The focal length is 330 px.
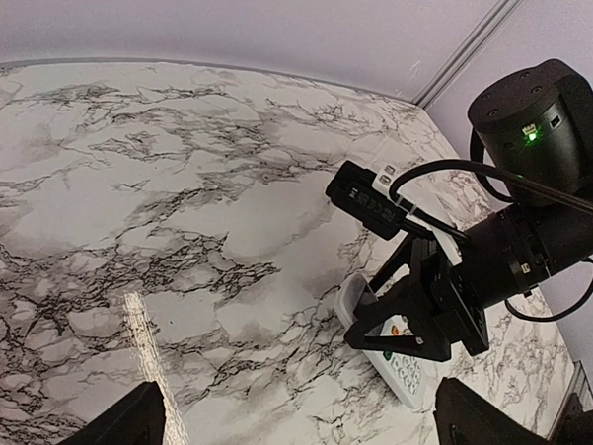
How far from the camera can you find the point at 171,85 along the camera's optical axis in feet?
1.232

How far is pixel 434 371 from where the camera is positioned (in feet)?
1.029

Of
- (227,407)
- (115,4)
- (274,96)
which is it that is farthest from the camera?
(274,96)

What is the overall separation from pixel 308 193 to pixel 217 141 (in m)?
0.118

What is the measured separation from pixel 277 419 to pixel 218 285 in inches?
4.62

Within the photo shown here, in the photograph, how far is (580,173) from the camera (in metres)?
0.132

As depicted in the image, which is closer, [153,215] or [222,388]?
[222,388]

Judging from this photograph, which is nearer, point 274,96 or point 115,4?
point 115,4

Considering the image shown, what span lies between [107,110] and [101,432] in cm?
34.4

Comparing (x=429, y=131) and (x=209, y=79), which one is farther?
(x=429, y=131)

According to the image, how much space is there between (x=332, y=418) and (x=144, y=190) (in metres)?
0.256

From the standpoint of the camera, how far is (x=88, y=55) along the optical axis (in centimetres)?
35.9

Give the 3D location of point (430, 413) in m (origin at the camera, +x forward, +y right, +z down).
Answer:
(0.281, 0.137, 0.193)

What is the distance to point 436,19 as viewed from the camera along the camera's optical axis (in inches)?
21.73

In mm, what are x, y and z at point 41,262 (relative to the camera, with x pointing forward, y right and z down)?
(201, -193, 29)

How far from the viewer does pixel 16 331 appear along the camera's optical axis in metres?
0.166

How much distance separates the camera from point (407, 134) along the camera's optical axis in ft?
1.974

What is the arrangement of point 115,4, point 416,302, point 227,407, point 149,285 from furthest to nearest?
point 115,4
point 149,285
point 227,407
point 416,302

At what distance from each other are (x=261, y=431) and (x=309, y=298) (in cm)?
12.6

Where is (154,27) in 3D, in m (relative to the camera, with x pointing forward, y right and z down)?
(0.377, -0.195, -0.270)

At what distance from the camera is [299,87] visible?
0.511m

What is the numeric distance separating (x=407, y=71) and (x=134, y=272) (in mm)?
680

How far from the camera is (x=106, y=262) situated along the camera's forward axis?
0.749 ft
